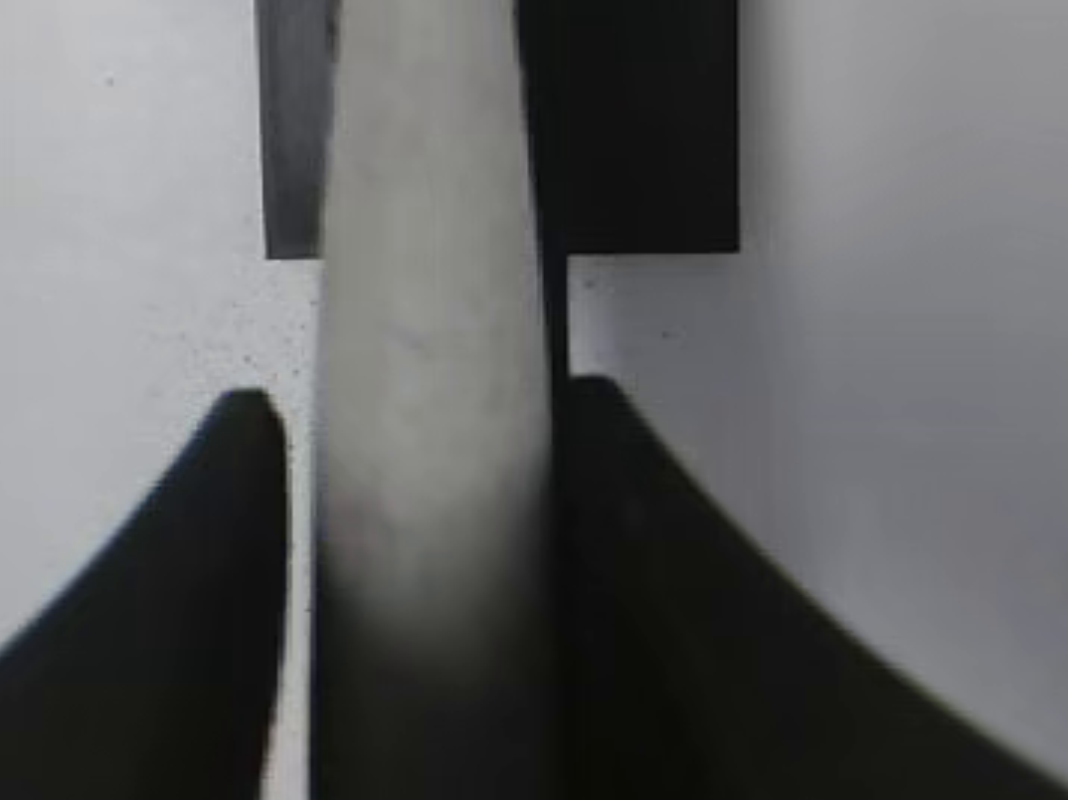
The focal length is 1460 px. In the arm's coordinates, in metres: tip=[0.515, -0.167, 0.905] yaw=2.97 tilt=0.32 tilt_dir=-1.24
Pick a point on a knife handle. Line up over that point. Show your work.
Knife handle: pixel (431, 282)
Going straight down, the gripper lands at: (415, 506)
Gap right in the picture ≈ 0.004 m
Gap up in the picture ≈ 0.023 m
Picture right, in the arm's axes = (cos(yaw), sin(yaw)) = (cos(2.97), sin(2.97)) = (-0.985, 0.171)
Picture up, in the arm's axes = (-sin(yaw), cos(yaw)) = (-0.171, -0.985)
Move = gap right × picture right + gap up × picture up = 0.004 × (-0.985, 0.171) + 0.023 × (-0.171, -0.985) = (-0.008, -0.022) m
New position = tip + move = (0.515, -0.167) + (-0.008, -0.022) = (0.507, -0.189) m
Length of the move = √((-0.008)² + (-0.022)²) = 0.023 m
Lined up already (within 0.02 m)? 0.023 ≥ 0.02, so no
